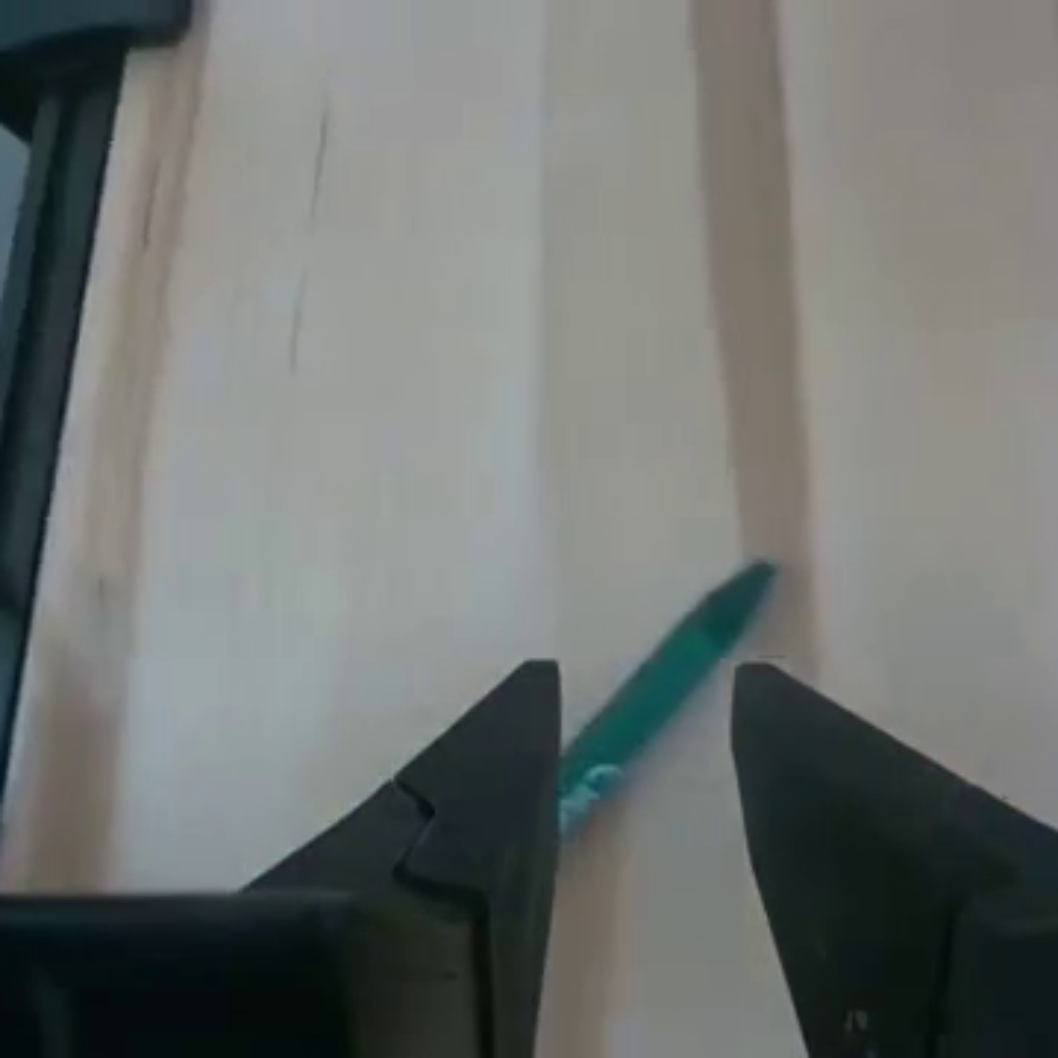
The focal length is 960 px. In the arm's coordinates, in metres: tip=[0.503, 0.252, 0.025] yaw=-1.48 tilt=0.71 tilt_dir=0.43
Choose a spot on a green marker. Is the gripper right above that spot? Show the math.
Green marker: pixel (603, 750)
Where the gripper would land: (687, 725)
Error right in the picture ≈ -0.012 m
Error up in the picture ≈ -0.004 m
Picture right, in the arm's axes = (cos(yaw), sin(yaw)) = (cos(-1.48), sin(-1.48)) = (0.091, -0.996)
Picture up, in the arm's axes = (-sin(yaw), cos(yaw)) = (0.996, 0.091)
Move = error right * picture right + error up * picture up = -0.012 * (0.091, -0.996) + (-0.004) * (0.996, 0.091) = (-0.005, 0.012) m
Target = tip + move = (0.503, 0.252) + (-0.005, 0.012) = (0.498, 0.264) m
Length of the move = sqrt((-0.005)^2 + 0.012^2) = 0.013 m
Lined up (within 0.02 m)? 0.013 < 0.02, so yes
